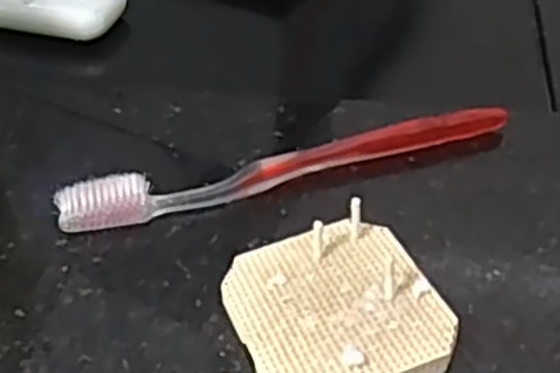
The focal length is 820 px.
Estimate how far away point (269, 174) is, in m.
0.331
